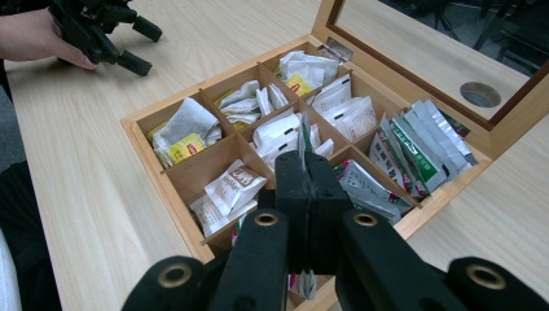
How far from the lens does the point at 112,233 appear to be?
274mm

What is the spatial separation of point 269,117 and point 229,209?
3.62 inches

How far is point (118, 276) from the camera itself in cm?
25.1

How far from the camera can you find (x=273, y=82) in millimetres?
292

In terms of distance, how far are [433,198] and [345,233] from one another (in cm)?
16.9

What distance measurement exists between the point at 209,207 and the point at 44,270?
0.222m

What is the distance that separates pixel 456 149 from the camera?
0.690ft

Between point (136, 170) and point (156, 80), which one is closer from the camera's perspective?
point (136, 170)

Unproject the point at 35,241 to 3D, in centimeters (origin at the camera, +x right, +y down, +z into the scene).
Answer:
(-28.1, 10.2, 32.9)

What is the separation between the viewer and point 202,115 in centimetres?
25.9

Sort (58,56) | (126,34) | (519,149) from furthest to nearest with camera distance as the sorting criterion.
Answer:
1. (126,34)
2. (58,56)
3. (519,149)

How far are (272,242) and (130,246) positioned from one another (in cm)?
25.4

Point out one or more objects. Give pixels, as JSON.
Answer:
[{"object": "thin foil tea packet", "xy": [301, 139]}]

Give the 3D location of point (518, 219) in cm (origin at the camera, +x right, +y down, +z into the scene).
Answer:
(23.9, 6.3, 27.3)

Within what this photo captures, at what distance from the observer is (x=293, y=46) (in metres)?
0.321

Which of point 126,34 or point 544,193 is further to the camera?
point 126,34

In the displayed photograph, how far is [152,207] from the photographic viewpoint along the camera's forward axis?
0.289 m

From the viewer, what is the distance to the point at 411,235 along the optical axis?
19.1 cm
